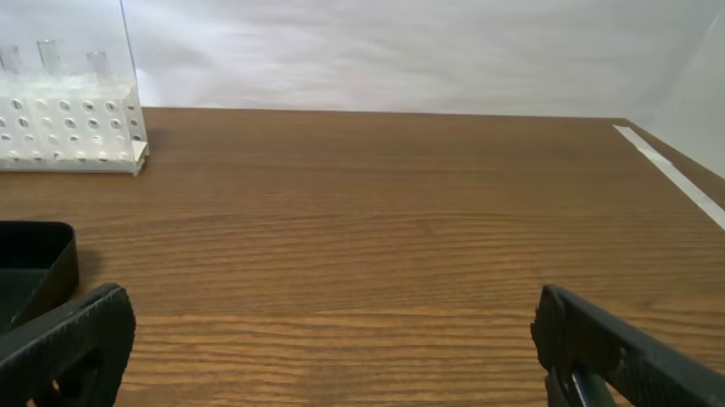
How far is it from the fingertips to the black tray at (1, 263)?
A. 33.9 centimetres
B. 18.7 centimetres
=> A
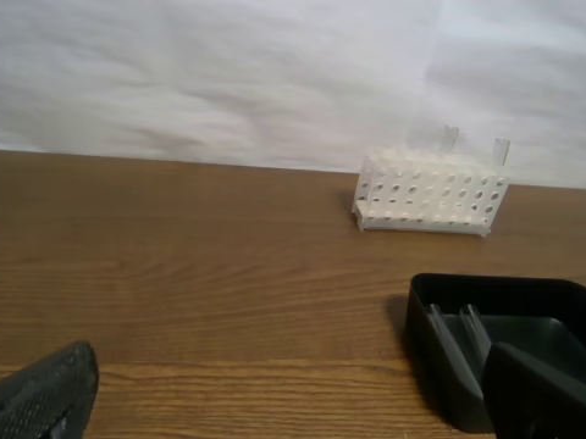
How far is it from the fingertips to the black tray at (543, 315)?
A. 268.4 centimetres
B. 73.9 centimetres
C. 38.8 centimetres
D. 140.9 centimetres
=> C
